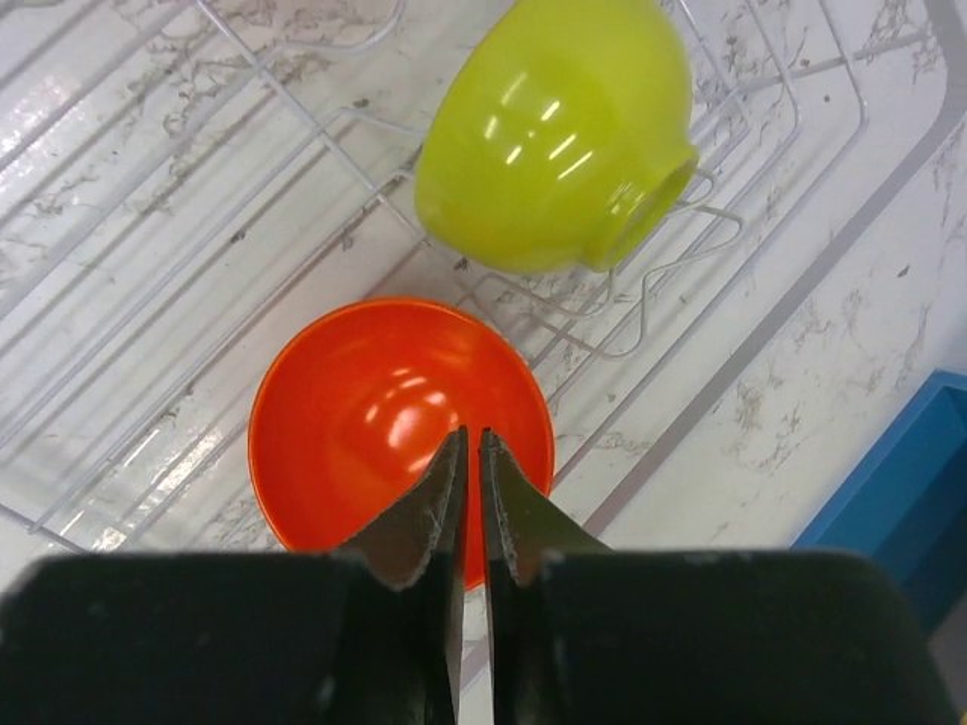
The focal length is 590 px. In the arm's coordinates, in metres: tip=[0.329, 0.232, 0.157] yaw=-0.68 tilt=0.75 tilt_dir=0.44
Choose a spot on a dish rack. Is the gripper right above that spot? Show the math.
Dish rack: at (209, 157)
Spot straight below the gripper: (371, 359)
Offset right in the picture ≈ -0.059 m
Offset up in the picture ≈ 0.084 m
Picture right, in the arm's axes = (cos(yaw), sin(yaw)) = (cos(-0.68), sin(-0.68)) = (0.778, -0.629)
Picture up, in the arm's axes = (-sin(yaw), cos(yaw)) = (0.629, 0.778)
Move = offset right × picture right + offset up × picture up = -0.059 × (0.778, -0.629) + 0.084 × (0.629, 0.778) = (0.007, 0.102) m
Target = tip + move = (0.329, 0.232) + (0.007, 0.102) = (0.336, 0.334) m
Length of the move = √(0.007² + 0.102²) = 0.102 m
Lined up (within 0.02 m)? 0.102 ≥ 0.02, so no
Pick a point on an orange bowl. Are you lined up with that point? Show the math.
Orange bowl: at (360, 399)
Spot straight below the gripper: (371, 359)
Offset right in the picture ≈ -0.006 m
Offset up in the picture ≈ -0.019 m
Picture right, in the arm's axes = (cos(yaw), sin(yaw)) = (cos(-0.68), sin(-0.68)) = (0.778, -0.629)
Picture up, in the arm's axes = (-sin(yaw), cos(yaw)) = (0.629, 0.778)
Move = offset right × picture right + offset up × picture up = -0.006 × (0.778, -0.629) + (-0.019) × (0.629, 0.778) = (-0.017, -0.011) m
Target = tip + move = (0.329, 0.232) + (-0.017, -0.011) = (0.312, 0.221) m
Length of the move = √((-0.017)² + (-0.011)²) = 0.02025 m
Lined up (within 0.02 m)? 0.02025 ≥ 0.02, so no
